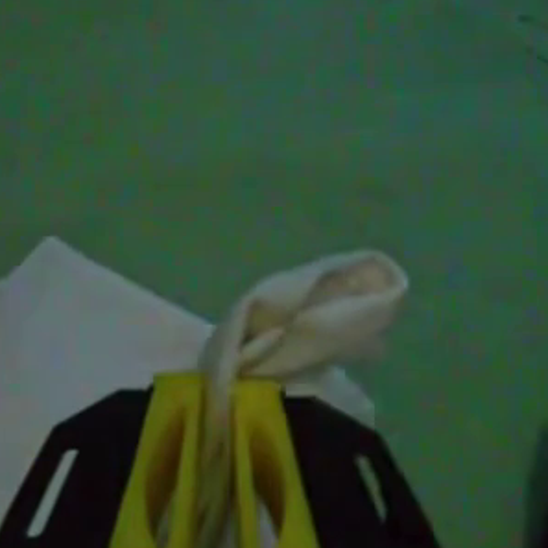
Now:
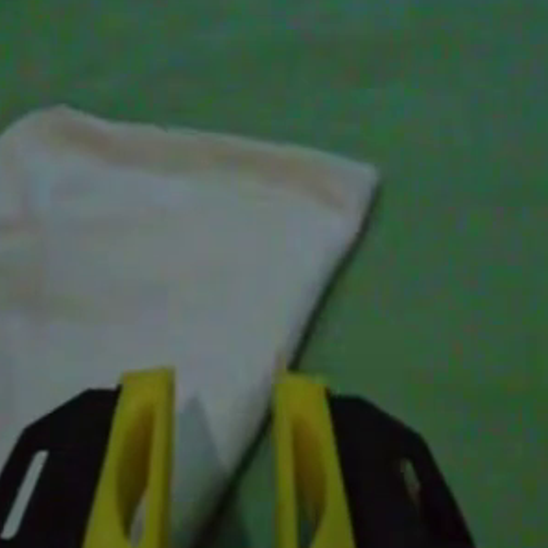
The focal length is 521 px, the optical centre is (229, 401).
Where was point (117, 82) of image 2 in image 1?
[100, 187]
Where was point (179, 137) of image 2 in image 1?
[173, 311]
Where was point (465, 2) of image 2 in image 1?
[441, 142]
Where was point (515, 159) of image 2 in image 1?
[439, 378]
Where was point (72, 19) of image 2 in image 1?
[40, 38]
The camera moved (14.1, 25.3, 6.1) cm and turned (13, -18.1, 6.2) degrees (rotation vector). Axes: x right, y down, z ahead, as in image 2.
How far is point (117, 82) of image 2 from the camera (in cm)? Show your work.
Match in image 1: (100, 187)
Lens distortion: too large to triangulate
Depth ~ 49.7 cm
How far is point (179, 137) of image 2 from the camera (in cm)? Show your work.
Match in image 1: (173, 311)
Lens distortion: too large to triangulate
Depth ~ 41.8 cm
